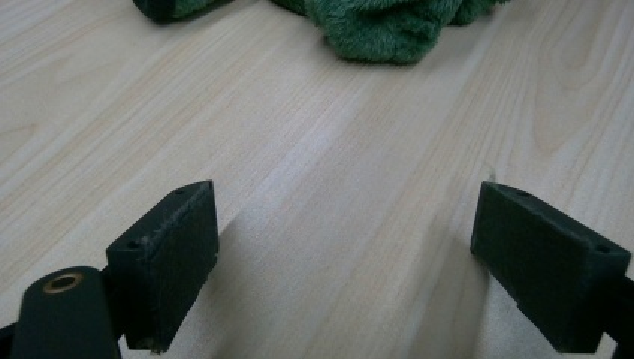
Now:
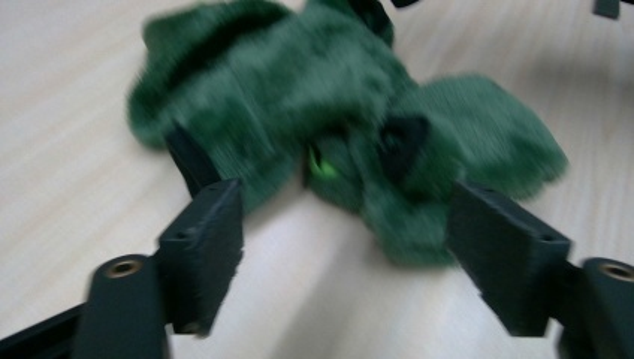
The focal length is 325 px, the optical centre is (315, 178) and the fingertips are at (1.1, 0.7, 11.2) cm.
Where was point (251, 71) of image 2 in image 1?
out of view
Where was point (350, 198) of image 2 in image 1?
[297, 3]
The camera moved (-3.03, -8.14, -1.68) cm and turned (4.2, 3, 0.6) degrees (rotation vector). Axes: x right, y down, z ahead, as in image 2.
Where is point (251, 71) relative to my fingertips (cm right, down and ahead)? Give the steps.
Same point in image 1: out of view, so can't triangulate
Estimated depth ≈ 16.3 cm
Right of the camera = (x - centre x) · depth / focal length = (251 - 315) · 16.3 / 325 = -3.2 cm
Down from the camera = (y - centre y) · depth / focal length = (71 - 178) · 16.3 / 325 = -5.4 cm
From the fingertips = (right, down, depth) - fingertips = (-3.2, -5.4, 16.3) - (1.1, 0.7, 11.2) = (-4.3, -6.1, 5.1) cm
Between the fingers? no
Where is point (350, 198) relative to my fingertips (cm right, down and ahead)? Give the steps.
Same point in image 1: (297, 3)
Lens distortion: small
Corrected for the turn = (297, 3) rotated by (-4.2, -3, -0.6) degrees = (279, 32)
Disparity in y = 32 - 198 = -166 px
Pixels from centre = 32 - 178 = -146 px
Depth = (focal length · move down - pixels from centre · move ahead) / disparity = (325 · (-8.14) - (-146) · (-1.68)) / (-166) = (-2645.5 - 245.28) / (-166) = -2890.78 / (-166) = 17.4 cm
Right of the camera = (x - centre x) · depth / focal length = (350 - 315) · 17.4 / 325 = 1.9 cm
Down from the camera = (y - centre y) · depth / focal length = (198 - 178) · 17.4 / 325 = 1.1 cm
From the fingertips = (right, down, depth) - fingertips = (1.9, 1.1, 17.4) - (1.1, 0.7, 11.2) = (0.8, 0.4, 6.2) cm
Between the fingers? no
